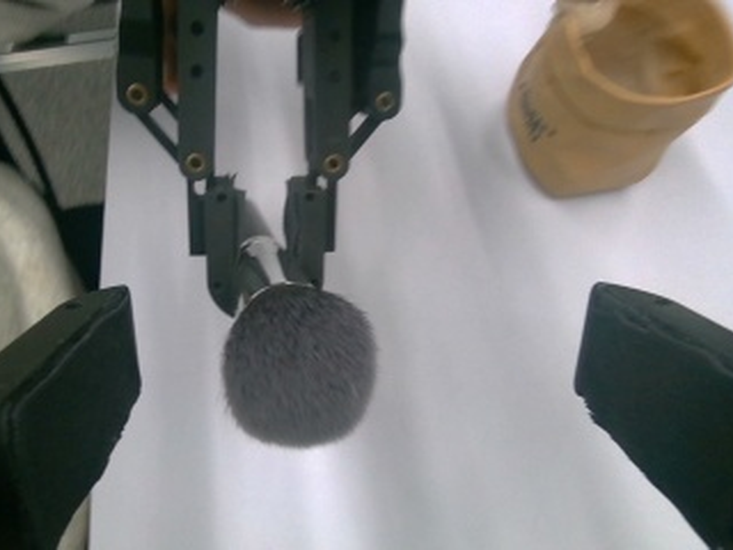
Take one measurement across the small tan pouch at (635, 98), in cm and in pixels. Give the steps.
Physical size ≈ 9.0 cm
Edge pixels: (509, 98), (718, 98)
Apparent size = 718 - 509 = 209 px
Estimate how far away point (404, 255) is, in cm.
25.9
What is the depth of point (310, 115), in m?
0.15
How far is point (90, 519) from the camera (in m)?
0.22
